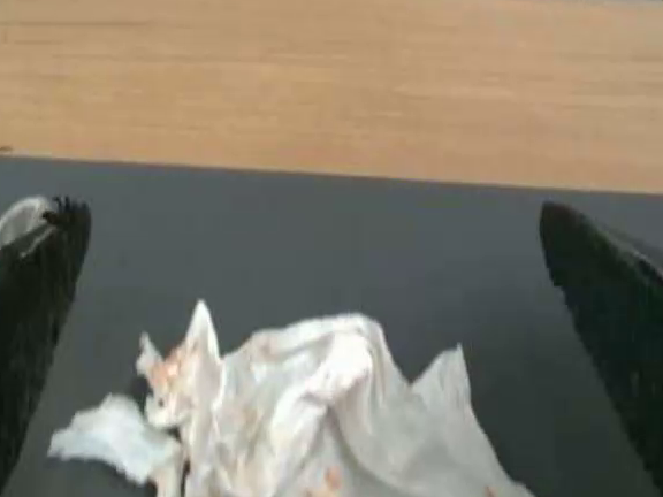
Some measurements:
Locate a crumpled tissue with one point.

(302, 442)

Say which is more distant from the camera: the spot at (497, 131) or the spot at (588, 261).

the spot at (497, 131)

